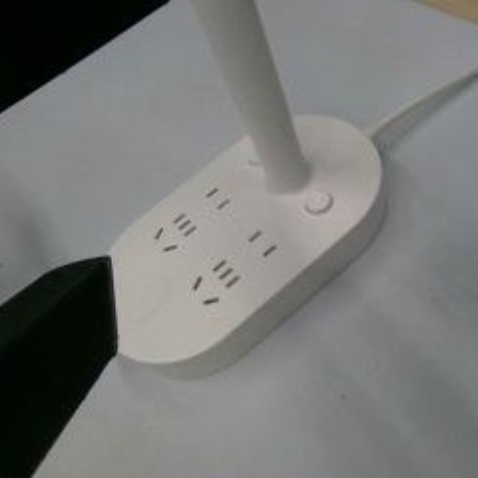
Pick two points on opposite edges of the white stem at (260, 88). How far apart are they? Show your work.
Real span: about 2.1 cm
Opposite edges: (234, 99), (280, 80)
Span in the image = sqrt((280 - 234)^2 + (99 - 80)^2) = 50 px
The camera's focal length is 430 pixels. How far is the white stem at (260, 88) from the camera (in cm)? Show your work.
Distance from the camera = focal length * real span / span in the image = 430 * 2.1 / 50 = 18.1 cm
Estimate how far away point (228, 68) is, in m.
0.173
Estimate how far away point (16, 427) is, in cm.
6.3
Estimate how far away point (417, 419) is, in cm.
19.2
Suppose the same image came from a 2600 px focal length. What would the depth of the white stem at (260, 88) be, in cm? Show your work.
Distance from the camera = focal length * real span / span in the image = 2600 * 2.1 / 50 = 109.2 cm
